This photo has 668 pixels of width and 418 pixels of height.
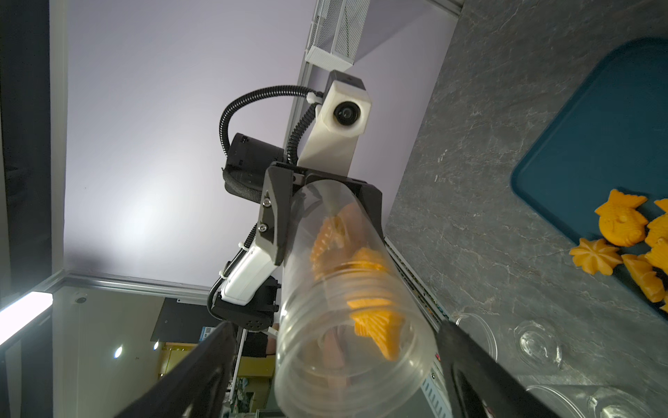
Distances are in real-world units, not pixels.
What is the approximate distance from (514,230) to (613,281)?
5.10 inches

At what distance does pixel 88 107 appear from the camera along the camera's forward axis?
0.577m

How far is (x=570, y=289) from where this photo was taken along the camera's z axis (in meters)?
0.309

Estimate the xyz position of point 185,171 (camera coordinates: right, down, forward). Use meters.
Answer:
(-0.425, -0.083, 0.660)

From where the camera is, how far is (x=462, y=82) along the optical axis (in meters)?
0.584

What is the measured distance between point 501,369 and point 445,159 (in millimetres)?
583

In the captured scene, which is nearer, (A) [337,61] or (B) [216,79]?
(A) [337,61]

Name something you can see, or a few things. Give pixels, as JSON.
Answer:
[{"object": "clear jar", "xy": [347, 290]}]

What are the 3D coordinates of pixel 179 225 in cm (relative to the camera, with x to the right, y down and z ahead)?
(-46.7, 6.3, 69.7)

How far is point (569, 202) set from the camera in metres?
0.327

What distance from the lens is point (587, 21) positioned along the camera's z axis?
13.90 inches

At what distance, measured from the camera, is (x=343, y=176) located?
22.9 cm

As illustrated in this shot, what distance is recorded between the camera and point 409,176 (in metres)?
0.720

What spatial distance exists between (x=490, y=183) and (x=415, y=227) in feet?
0.753

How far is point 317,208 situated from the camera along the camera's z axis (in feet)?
0.519

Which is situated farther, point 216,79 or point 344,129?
point 216,79

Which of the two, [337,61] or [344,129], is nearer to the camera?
[344,129]

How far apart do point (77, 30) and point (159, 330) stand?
2.727ft
